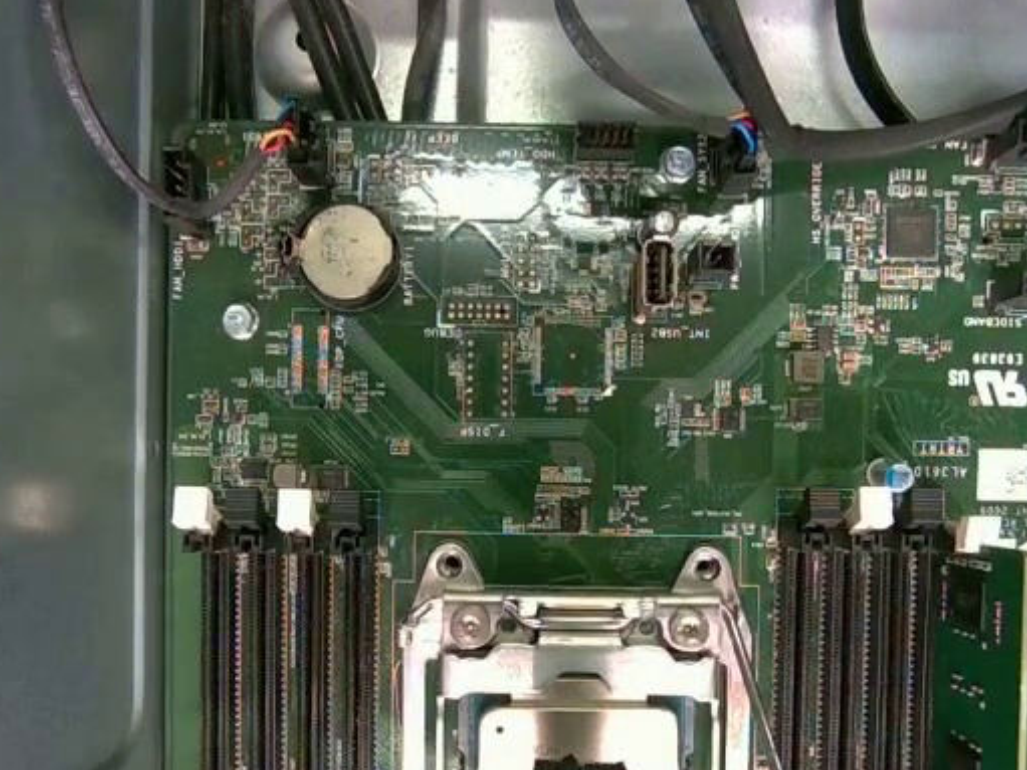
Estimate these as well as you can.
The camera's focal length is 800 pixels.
The chip at pixel x=909, y=222 is approximately 0.5 inches in width.
Seen from the camera, the chip at pixel x=909, y=222 lies at a depth of 6.8 inches.
